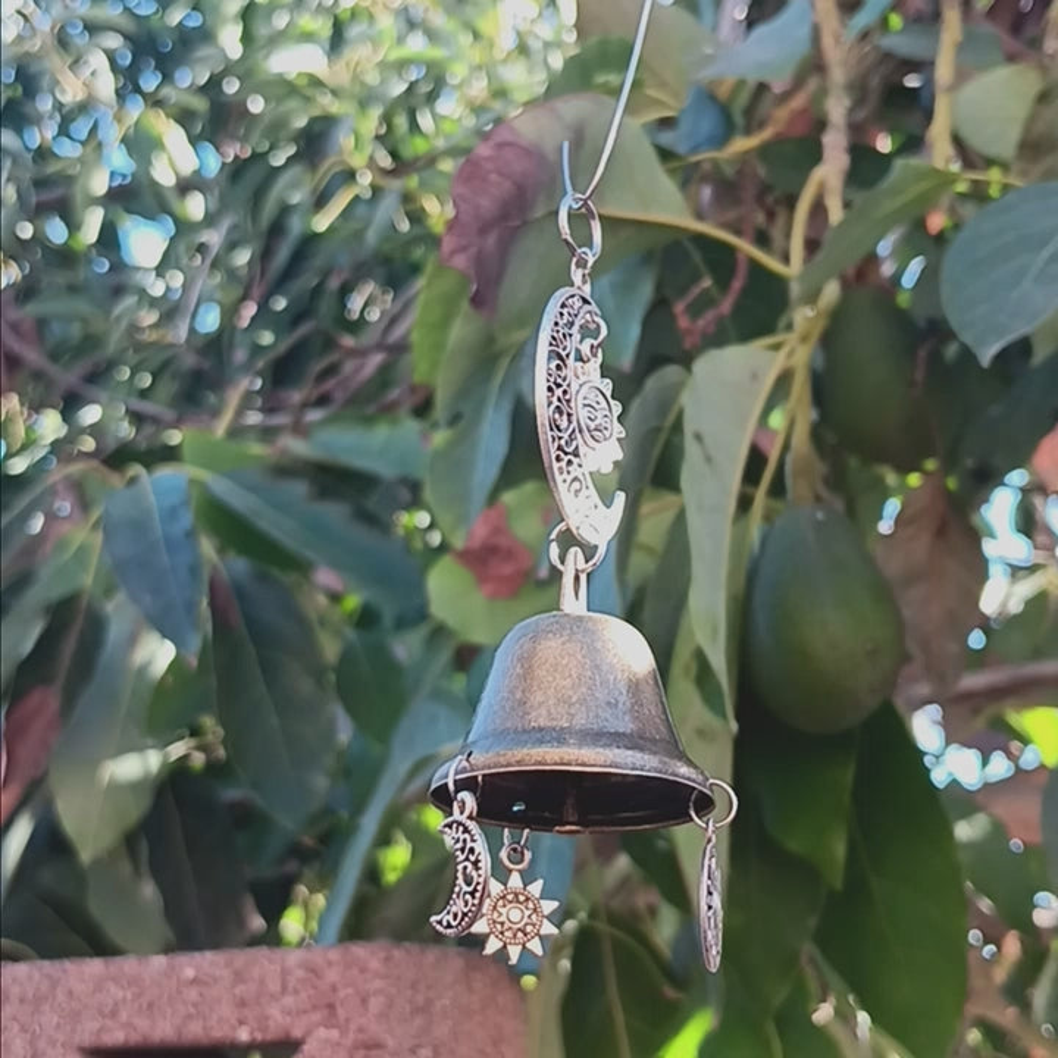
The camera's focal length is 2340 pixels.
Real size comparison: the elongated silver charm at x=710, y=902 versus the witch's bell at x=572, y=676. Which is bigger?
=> witch's bell
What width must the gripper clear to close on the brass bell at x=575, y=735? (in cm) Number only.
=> 4.2
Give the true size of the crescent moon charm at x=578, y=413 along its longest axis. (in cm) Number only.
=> 4.4
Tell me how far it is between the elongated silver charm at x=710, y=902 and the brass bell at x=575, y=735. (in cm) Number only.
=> 3.8
